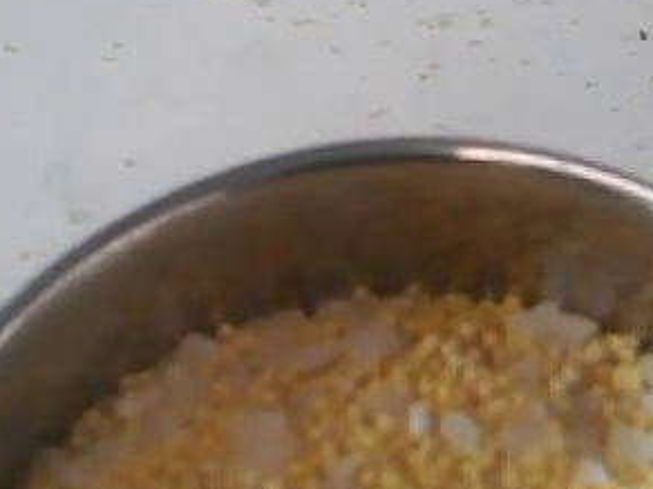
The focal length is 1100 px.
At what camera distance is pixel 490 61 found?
0.752 feet

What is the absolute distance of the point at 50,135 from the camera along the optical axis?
8.63 inches

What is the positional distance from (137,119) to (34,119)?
0.021 m

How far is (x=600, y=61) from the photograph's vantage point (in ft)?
0.746

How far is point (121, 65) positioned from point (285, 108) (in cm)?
3.9

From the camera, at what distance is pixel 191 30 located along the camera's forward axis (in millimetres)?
243

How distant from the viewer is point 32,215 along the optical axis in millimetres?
203

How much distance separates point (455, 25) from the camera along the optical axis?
23.9 centimetres

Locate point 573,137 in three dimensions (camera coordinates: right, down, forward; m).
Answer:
(0.048, -0.021, 0.210)

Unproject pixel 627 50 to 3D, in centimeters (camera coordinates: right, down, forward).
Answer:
(6.4, -4.2, 23.0)

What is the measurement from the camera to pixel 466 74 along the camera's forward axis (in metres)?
0.227

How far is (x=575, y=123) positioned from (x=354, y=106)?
44 mm

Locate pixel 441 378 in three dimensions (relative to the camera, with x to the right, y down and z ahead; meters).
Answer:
(0.010, 0.012, 0.098)

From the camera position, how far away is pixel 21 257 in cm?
19.5

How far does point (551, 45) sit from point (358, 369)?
0.149m

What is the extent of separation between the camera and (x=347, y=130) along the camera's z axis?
21.5 centimetres

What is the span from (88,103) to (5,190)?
0.090ft

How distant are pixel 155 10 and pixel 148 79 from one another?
2.7cm
